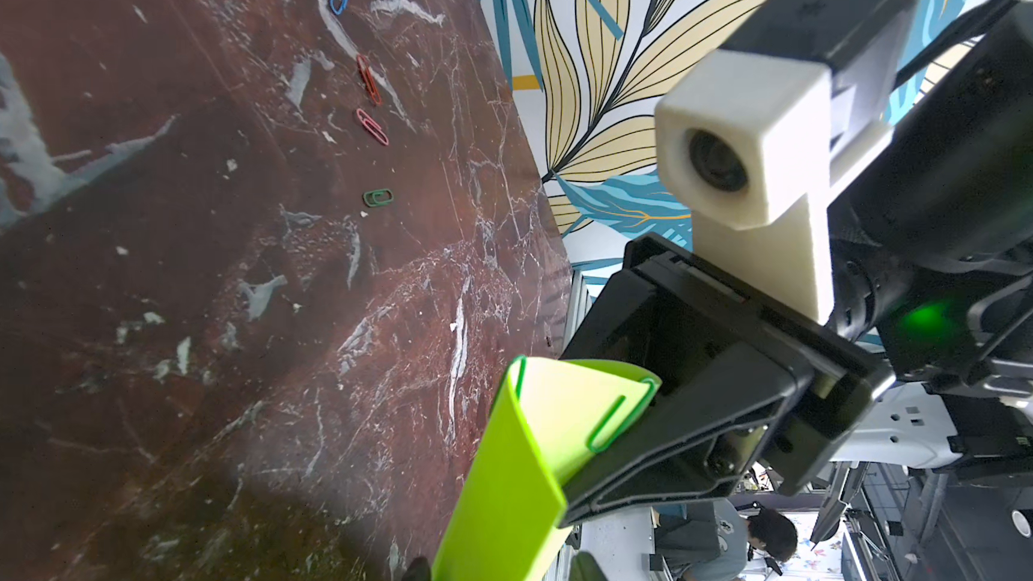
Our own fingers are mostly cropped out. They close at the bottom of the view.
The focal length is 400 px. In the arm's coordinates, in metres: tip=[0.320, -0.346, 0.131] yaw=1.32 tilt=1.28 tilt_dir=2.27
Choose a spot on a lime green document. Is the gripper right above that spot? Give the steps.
Lime green document: pixel (597, 400)
Going straight down, the gripper lands at: (217, 557)
Gap right in the image ~ 0.010 m
Gap up in the image ~ 0.038 m
Image right, in the arm's axes = (cos(yaw), sin(yaw)) = (cos(1.32), sin(1.32)) = (0.248, 0.969)
Image up, in the arm's axes = (-sin(yaw), cos(yaw)) = (-0.969, 0.248)
Move = gap right * image right + gap up * image up = 0.010 * (0.248, 0.969) + 0.038 * (-0.969, 0.248) = (-0.034, 0.019) m
Target = tip + move = (0.320, -0.346) + (-0.034, 0.019) = (0.286, -0.327) m
Length of the move = sqrt((-0.034)**2 + 0.019**2) = 0.039 m
Lined up (within 0.02 m)? 0.039 >= 0.02, so no
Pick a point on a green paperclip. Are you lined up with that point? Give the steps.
Green paperclip: pixel (377, 197)
Going straight down, the gripper lands at: (217, 557)
Gap right in the image ~ 0.043 m
Gap up in the image ~ 0.184 m
Image right, in the arm's axes = (cos(yaw), sin(yaw)) = (cos(1.32), sin(1.32)) = (0.248, 0.969)
Image up, in the arm's axes = (-sin(yaw), cos(yaw)) = (-0.969, 0.248)
Move = gap right * image right + gap up * image up = 0.043 * (0.248, 0.969) + 0.184 * (-0.969, 0.248) = (-0.168, 0.087) m
Target = tip + move = (0.320, -0.346) + (-0.168, 0.087) = (0.152, -0.259) m
Length of the move = sqrt((-0.168)**2 + 0.087**2) = 0.189 m
Lined up (within 0.02 m)? 0.189 >= 0.02, so no
